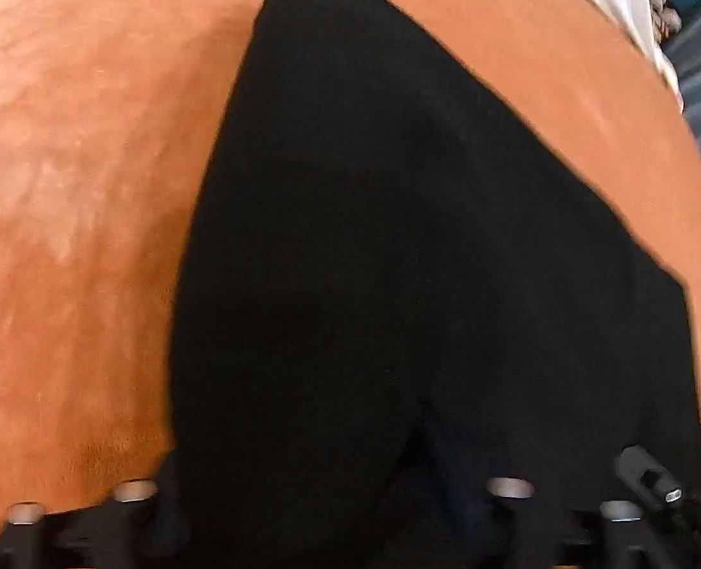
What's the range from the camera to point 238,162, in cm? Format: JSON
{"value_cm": 11.9}

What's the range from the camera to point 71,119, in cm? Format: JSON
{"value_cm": 11.5}

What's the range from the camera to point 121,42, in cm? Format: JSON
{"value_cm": 13.3}

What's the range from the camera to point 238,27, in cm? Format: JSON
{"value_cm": 16.3}

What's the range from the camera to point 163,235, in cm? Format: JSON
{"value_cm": 11.9}

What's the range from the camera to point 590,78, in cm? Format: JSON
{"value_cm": 37.4}

